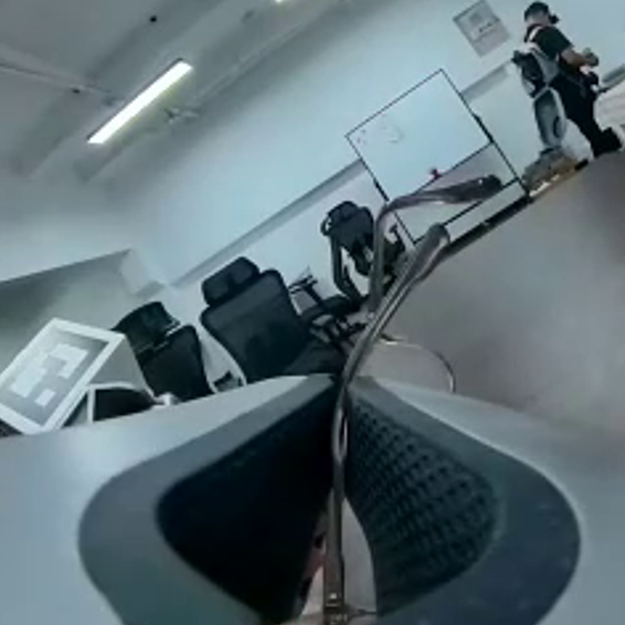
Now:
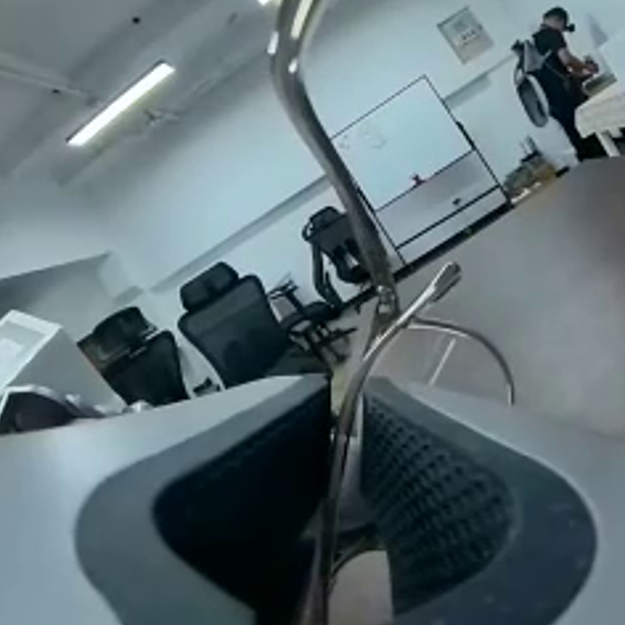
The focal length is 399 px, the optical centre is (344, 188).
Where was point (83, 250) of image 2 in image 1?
[104, 246]
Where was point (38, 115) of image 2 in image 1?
[58, 114]
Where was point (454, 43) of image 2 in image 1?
[470, 36]
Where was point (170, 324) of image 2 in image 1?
[192, 318]
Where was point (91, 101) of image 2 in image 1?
[110, 100]
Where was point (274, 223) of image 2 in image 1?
[293, 218]
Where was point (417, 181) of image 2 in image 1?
[434, 175]
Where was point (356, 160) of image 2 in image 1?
[374, 154]
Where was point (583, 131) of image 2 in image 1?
[602, 123]
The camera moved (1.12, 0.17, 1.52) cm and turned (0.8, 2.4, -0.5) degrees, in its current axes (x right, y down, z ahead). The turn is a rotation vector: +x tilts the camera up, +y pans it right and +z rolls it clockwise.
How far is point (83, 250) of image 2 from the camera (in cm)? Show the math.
In image 1: (104, 246)
Lens distortion: too large to triangulate
Depth by eye ≈ 423.2 cm
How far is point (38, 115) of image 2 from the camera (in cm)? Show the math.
In image 1: (58, 114)
Lens distortion: too large to triangulate
Depth by eye ≈ 341.1 cm
